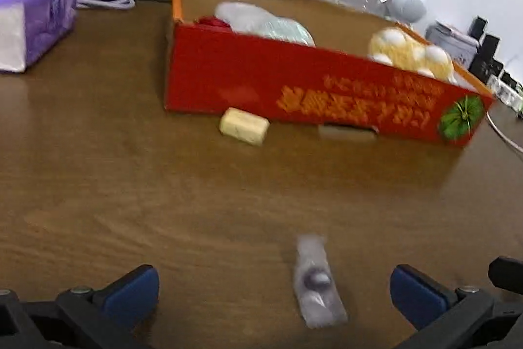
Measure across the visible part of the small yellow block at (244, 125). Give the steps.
Real size ≈ 3.3 cm
Opposite edges: (222, 118), (265, 133)
Size in the image = √((265 - 222)² + (133 - 118)²) = 46 px
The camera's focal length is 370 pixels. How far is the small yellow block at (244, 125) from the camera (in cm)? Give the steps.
Depth = focal length × real size / size in the image = 370 × 3.3 / 46 = 26.5 cm
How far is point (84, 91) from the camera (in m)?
0.257
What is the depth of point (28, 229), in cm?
15.2
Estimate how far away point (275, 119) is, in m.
0.288
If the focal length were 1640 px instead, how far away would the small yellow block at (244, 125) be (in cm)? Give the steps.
Depth = focal length × real size / size in the image = 1640 × 3.3 / 46 = 117.7 cm
